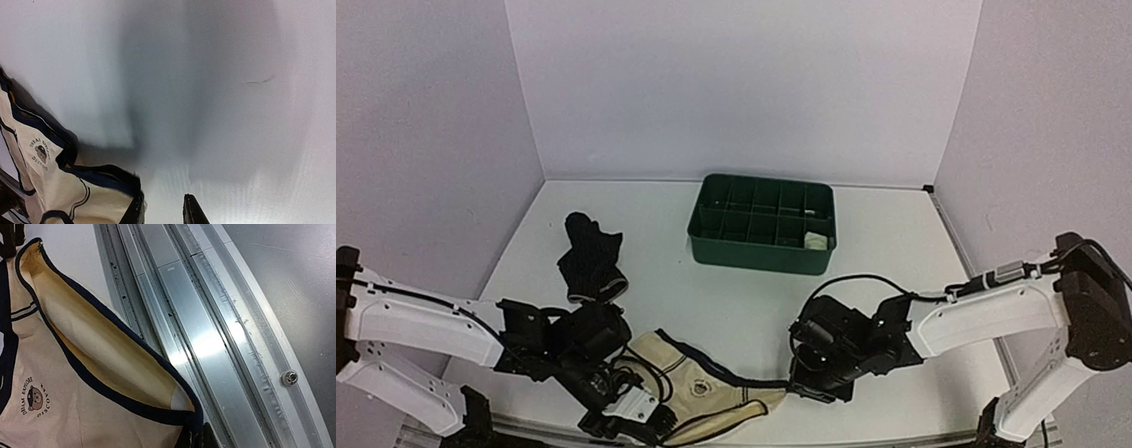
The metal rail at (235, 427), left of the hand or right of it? Should be right.
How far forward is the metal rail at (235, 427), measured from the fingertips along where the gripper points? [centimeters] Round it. 3 centimetres in the pointing direction.
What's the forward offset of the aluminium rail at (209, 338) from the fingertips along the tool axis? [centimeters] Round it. About 7 centimetres.
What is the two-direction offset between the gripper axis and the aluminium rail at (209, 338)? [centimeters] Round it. Translate 1 centimetre to the right and 1 centimetre up.
